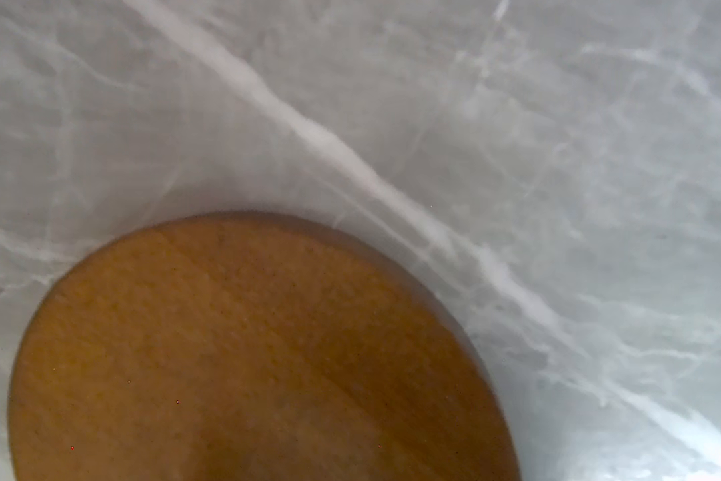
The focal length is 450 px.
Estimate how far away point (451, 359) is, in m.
0.08
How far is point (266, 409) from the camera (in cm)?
8.4
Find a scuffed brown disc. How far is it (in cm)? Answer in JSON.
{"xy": [245, 386], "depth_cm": 8.4}
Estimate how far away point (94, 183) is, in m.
0.09
